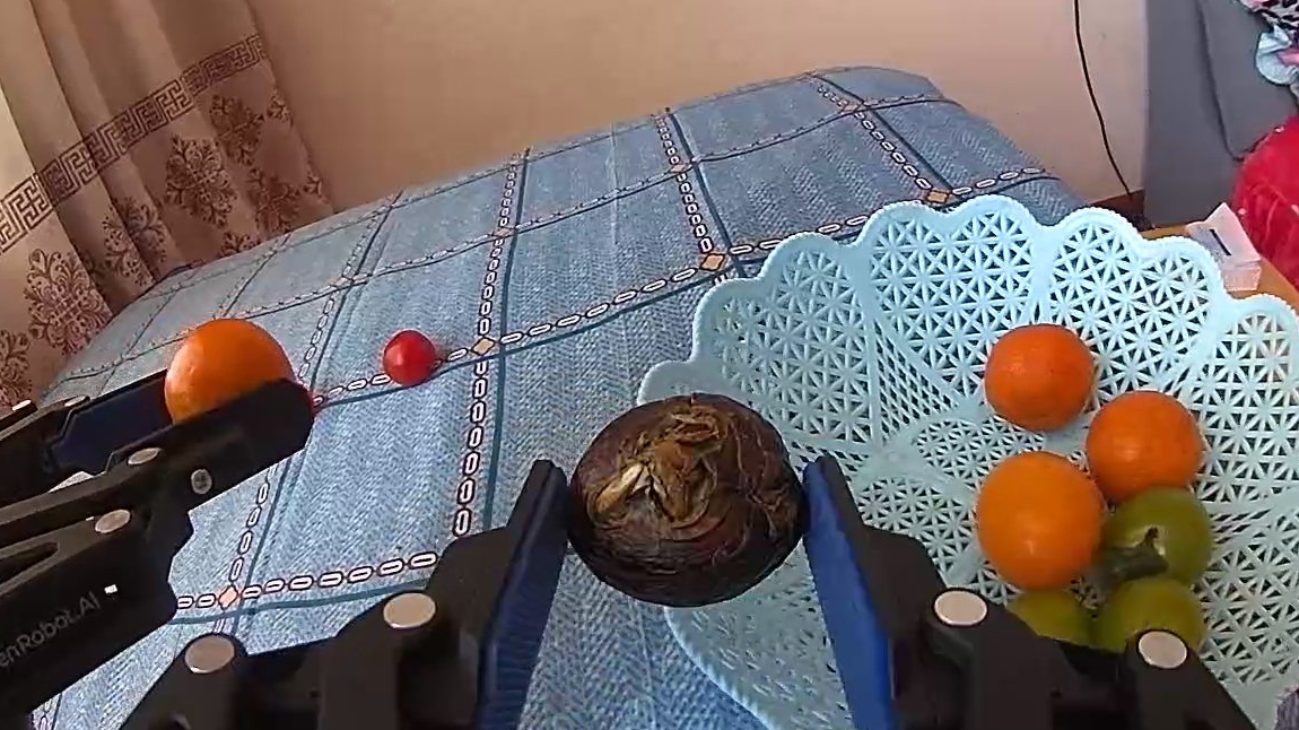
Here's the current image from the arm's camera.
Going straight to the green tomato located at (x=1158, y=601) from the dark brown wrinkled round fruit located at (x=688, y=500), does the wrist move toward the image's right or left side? right
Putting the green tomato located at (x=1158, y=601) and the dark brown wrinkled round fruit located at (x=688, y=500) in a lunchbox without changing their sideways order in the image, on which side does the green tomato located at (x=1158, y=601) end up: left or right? right
